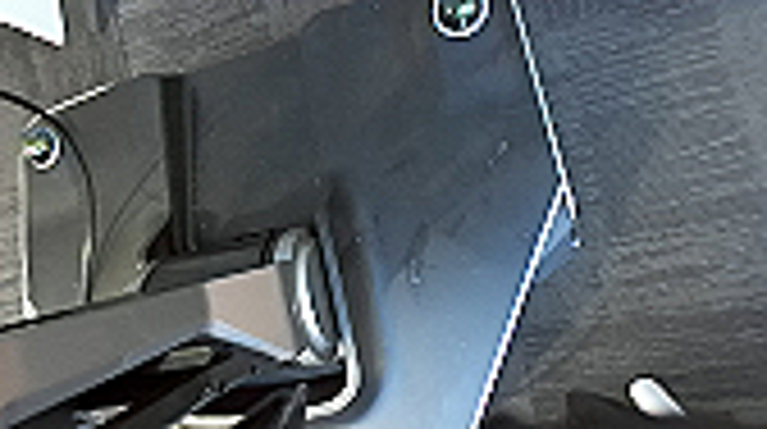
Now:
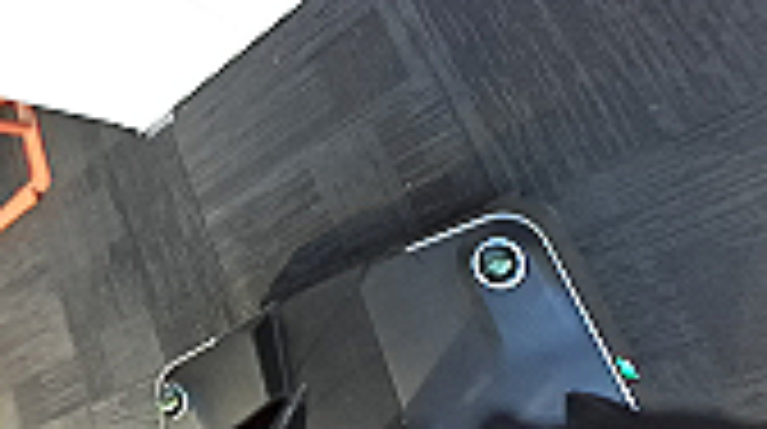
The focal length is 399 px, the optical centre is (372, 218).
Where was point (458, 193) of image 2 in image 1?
hidden
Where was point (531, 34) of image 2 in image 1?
out of view
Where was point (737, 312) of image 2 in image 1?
[639, 178]
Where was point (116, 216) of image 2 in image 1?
out of view
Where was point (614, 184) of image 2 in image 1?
[565, 43]
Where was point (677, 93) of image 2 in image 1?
out of view
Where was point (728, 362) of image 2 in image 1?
[619, 223]
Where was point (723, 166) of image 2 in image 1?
[664, 42]
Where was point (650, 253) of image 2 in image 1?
[581, 114]
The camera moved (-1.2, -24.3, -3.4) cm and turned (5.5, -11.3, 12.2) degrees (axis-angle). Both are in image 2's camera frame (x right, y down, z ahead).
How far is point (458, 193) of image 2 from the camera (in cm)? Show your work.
In image 1: hidden, so can't triangulate
Depth by eye ≈ 73.2 cm
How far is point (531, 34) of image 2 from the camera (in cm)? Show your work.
In image 1: out of view, so can't triangulate
Depth by eye ≈ 68.4 cm
